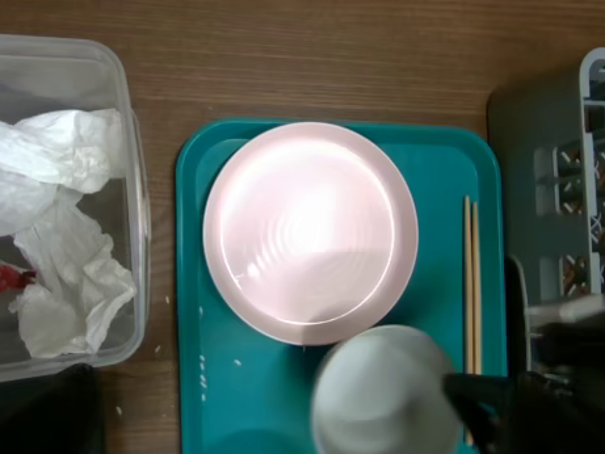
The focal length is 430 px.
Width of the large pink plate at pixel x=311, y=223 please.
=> 18.7 cm
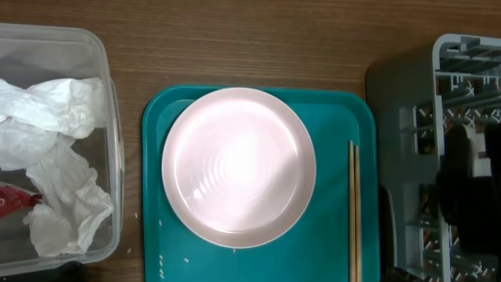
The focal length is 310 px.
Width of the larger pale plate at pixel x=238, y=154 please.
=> 18.8 cm
